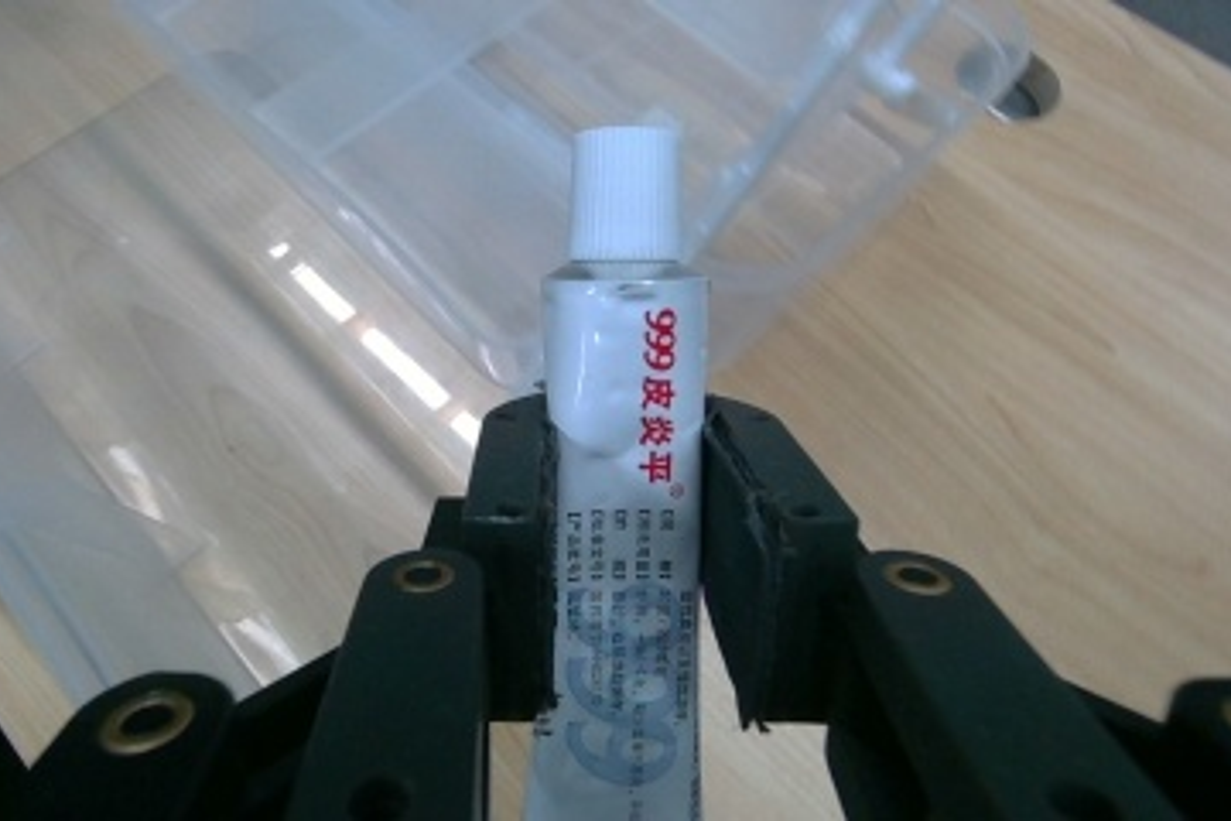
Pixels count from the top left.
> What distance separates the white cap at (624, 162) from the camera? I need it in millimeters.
Depth: 95 mm.
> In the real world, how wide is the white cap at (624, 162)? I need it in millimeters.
The white cap at (624, 162): about 14 mm.
